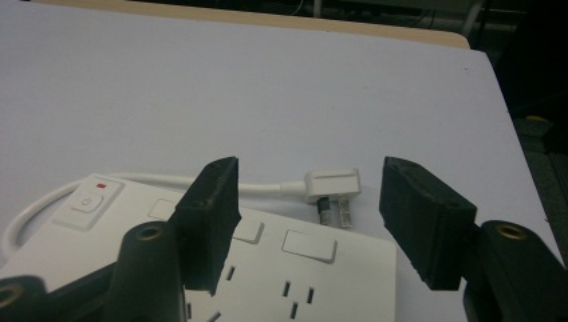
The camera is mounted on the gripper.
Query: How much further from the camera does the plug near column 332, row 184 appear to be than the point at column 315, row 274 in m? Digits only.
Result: 0.033
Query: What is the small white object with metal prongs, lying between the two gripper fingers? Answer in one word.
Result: Plug
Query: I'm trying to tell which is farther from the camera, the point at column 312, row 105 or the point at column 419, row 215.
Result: point at column 312, row 105
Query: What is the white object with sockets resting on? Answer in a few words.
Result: A white table
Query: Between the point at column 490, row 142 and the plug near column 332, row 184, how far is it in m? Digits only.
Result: 0.170
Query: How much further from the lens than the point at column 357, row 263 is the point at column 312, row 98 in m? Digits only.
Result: 0.147
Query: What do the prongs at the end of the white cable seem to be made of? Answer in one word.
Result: Metal
